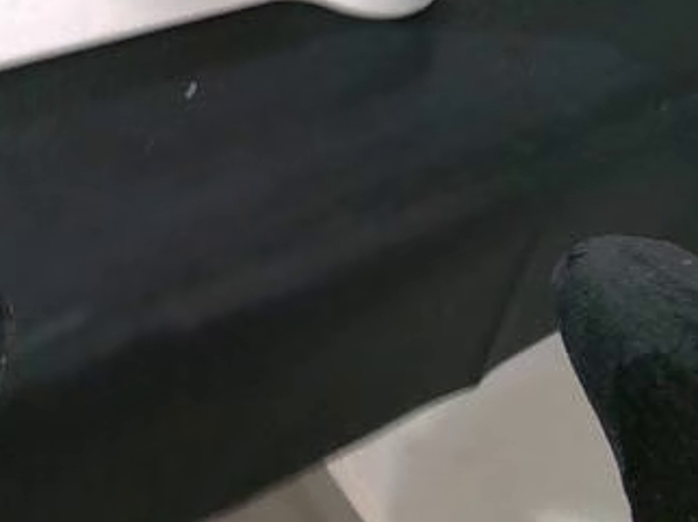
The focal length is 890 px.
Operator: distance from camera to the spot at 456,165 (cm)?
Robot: 27.3cm
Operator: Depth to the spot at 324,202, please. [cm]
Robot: 24.7cm
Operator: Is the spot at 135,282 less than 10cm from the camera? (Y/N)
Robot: N
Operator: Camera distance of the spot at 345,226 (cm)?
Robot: 24.6cm
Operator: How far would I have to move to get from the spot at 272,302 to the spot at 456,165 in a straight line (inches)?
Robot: 3.0in
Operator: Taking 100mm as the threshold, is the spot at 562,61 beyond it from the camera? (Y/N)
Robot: Y
